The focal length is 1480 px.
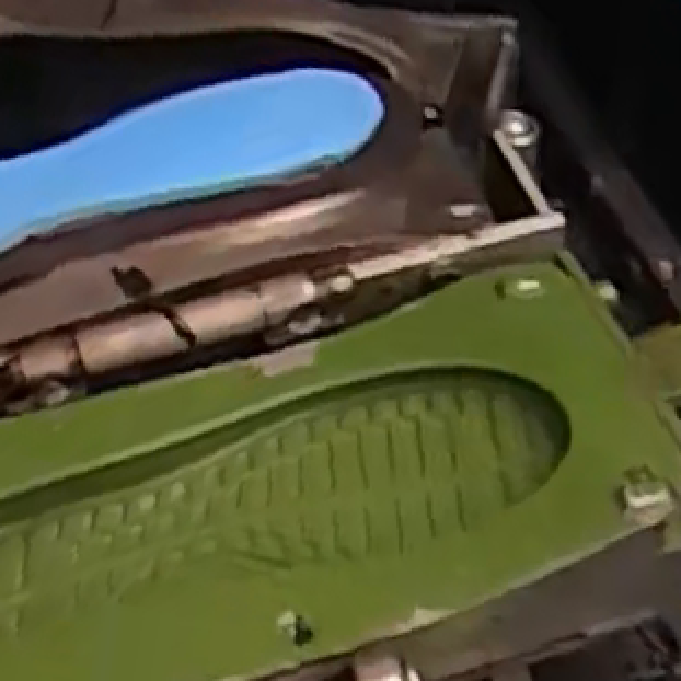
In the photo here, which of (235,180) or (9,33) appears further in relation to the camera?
(9,33)

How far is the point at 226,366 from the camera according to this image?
2.186 feet

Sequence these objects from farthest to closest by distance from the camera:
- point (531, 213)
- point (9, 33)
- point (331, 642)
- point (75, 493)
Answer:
point (9, 33) > point (531, 213) > point (75, 493) > point (331, 642)

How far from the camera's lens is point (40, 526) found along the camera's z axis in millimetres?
643

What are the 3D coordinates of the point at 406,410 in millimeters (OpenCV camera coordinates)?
(29, 31, 657)

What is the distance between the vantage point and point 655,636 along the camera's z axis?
28.30 inches

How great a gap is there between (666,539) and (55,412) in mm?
269

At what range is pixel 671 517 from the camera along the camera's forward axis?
22.39 inches

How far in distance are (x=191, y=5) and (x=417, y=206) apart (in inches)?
8.24

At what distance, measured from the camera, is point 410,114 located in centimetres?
77.7

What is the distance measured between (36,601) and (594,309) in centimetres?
26.8

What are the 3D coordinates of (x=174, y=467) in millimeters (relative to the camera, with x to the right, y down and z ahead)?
(-72, 55, 652)

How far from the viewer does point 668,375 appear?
0.625 meters

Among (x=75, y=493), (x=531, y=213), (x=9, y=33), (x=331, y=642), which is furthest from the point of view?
(x=9, y=33)

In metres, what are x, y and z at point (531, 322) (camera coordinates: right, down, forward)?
(0.084, -0.008, 0.653)

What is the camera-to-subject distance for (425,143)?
76.1 centimetres

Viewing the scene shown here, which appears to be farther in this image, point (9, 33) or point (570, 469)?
point (9, 33)

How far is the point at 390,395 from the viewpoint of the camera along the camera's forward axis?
66.0 cm

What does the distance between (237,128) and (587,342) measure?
0.211 m

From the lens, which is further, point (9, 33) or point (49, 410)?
point (9, 33)

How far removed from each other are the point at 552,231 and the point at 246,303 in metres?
0.150

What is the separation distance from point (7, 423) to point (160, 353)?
7.2 cm

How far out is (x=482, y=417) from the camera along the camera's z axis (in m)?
0.637
